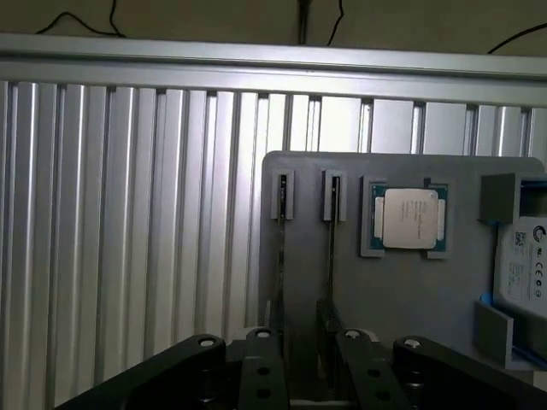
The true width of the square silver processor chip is 3.8 centimetres.
